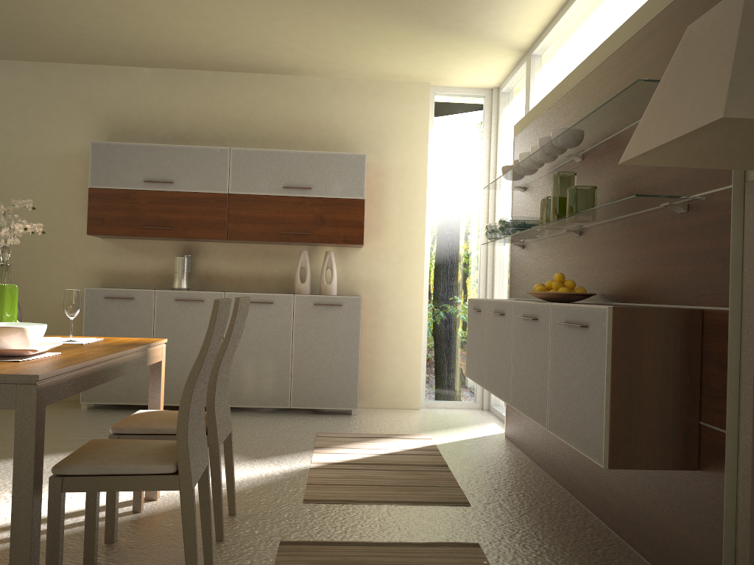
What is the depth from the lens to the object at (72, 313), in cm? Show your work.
Edges: (72, 289), (72, 343)
True size across the view ~ 24.2 cm
Size in pixels = 343 - 289 = 54 px
Focal length ~ 650 px
Depth = focal length * true size / size in pixels = 650 * 24.2 / 54 = 291.3 cm
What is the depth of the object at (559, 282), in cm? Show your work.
Edges: (533, 288), (586, 290)
True size across the view ~ 26.3 cm
Size in pixels = sqrt((586 - 533)**2 + (290 - 288)**2) = 53 px
Depth = focal length * true size / size in pixels = 650 * 26.3 / 53 = 322.5 cm
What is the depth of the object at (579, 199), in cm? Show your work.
Edges: (578, 185), (578, 213)
True size across the view ~ 13.2 cm
Size in pixels = 213 - 185 = 28 px
Depth = focal length * true size / size in pixels = 650 * 13.2 / 28 = 306.4 cm
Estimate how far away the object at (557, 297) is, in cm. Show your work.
Edges: (526, 292), (591, 296)
True size across the view ~ 32.3 cm
Size in pixels = sqrt((591 - 526)**2 + (296 - 292)**2) = 65 px
Depth = focal length * true size / size in pixels = 650 * 32.3 / 65 = 323.0 cm
